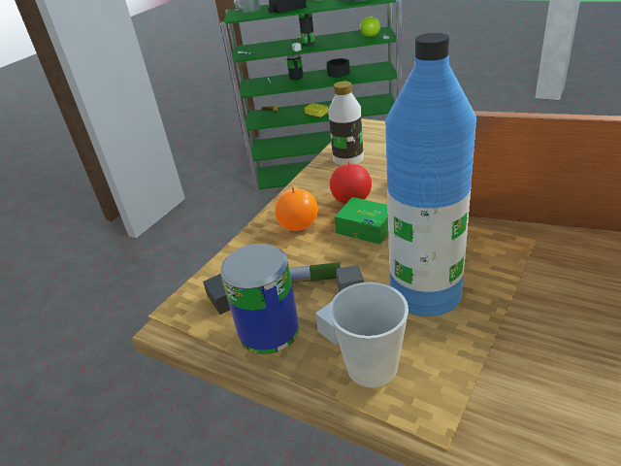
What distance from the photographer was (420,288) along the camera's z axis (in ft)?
1.94

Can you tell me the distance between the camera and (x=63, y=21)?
5.578 ft

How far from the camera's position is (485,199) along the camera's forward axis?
0.73 meters

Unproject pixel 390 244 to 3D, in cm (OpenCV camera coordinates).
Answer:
(9.2, 1.3, 59.6)

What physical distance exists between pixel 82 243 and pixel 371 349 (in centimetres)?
199.3

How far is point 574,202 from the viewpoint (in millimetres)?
680

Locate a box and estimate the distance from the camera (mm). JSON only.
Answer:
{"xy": [363, 220], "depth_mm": 735}

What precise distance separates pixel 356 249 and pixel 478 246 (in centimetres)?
16.7

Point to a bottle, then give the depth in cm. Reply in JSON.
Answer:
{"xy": [345, 125], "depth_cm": 88.9}

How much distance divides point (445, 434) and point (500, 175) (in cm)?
34.5

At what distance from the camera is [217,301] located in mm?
645

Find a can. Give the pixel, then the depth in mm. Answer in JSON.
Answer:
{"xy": [261, 297], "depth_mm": 540}

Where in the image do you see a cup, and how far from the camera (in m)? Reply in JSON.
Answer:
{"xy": [370, 318], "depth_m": 0.563}

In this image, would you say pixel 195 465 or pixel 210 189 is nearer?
pixel 195 465

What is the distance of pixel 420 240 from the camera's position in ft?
1.81

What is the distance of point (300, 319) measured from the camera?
24.99 inches

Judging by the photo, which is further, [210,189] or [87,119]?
[210,189]

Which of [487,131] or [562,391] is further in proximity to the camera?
[487,131]

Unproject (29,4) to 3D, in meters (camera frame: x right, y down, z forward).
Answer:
(-0.977, -0.795, 1.801)

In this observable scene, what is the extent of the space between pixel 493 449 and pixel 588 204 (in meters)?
0.37

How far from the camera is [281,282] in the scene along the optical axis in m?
0.55
